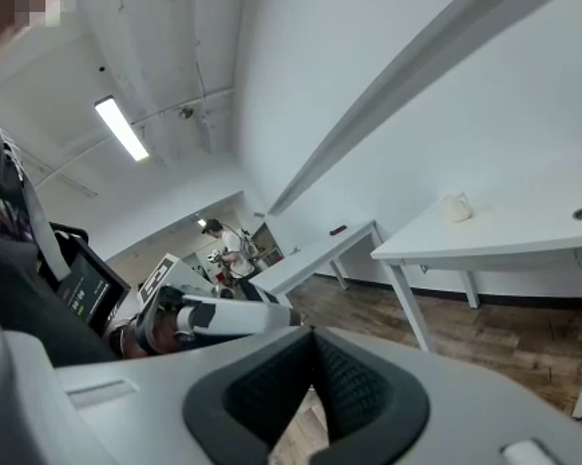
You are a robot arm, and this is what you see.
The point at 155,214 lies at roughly 3.38 m from the camera.
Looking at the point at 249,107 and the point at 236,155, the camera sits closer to the point at 249,107.
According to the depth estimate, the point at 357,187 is 1.50 m from the camera.
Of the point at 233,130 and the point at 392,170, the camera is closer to the point at 392,170.
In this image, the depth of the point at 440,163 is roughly 0.83 m.
